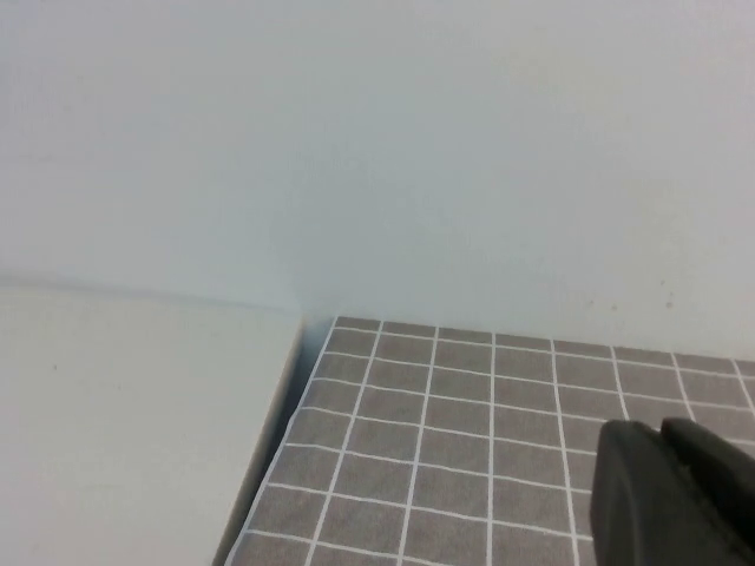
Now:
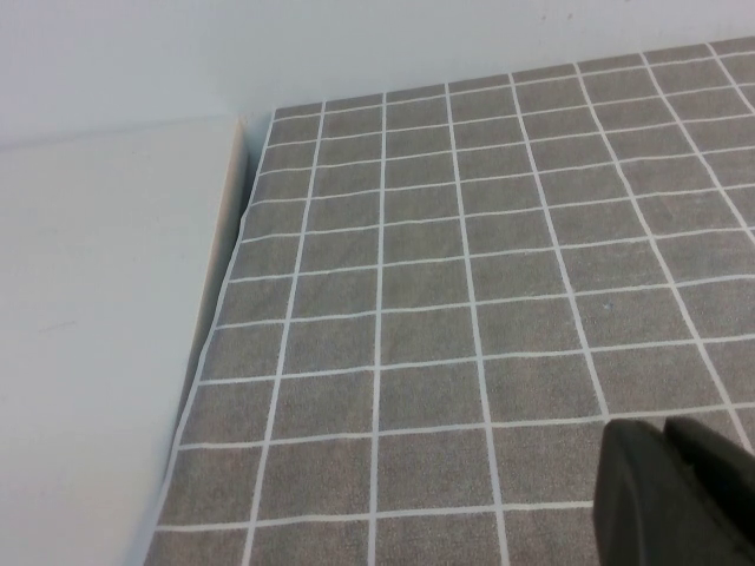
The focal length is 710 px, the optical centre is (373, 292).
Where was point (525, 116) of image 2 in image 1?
[560, 386]
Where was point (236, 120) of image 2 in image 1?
[301, 318]
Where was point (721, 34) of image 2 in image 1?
[747, 355]
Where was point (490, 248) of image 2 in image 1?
[512, 515]
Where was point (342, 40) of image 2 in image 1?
[413, 277]
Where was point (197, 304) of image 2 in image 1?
[234, 500]
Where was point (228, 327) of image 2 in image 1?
[258, 531]
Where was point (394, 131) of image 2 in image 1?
[441, 368]
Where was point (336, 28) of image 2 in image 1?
[410, 267]
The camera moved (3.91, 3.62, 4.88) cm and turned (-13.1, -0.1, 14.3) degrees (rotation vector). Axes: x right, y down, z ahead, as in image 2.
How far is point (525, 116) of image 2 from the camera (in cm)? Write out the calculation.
Same point in image 1: (560, 386)
Lens distortion: small
With the camera's turn undone = (560, 386) rotated by (13.1, 0.1, -14.3) degrees = (559, 175)
Disparity in y = 175 − 116 = 59 px
Pixels from centre = 175 − 292 = -117 px
Depth = (focal length × move down − pixels from centre × move ahead) ÷ disparity = (710 × 3.62 − (-117) × 4.88) ÷ 59 = (2570.2 − (-570.96)) ÷ 59 = 3141.16 ÷ 59 = 53.2 cm
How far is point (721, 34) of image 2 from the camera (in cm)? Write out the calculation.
Same point in image 1: (747, 355)
Lens distortion: small
With the camera's turn undone = (747, 355) rotated by (13.1, 0.1, -14.3) degrees = (740, 96)
Disparity in y = 96 − 34 = 62 px
Pixels from centre = 96 − 292 = -196 px
Depth = (focal length × move down − pixels from centre × move ahead) ÷ disparity = (710 × 3.62 − (-196) × 4.88) ÷ 62 = (2570.2 − (-956.48)) ÷ 62 = 3526.68 ÷ 62 = 56.9 cm
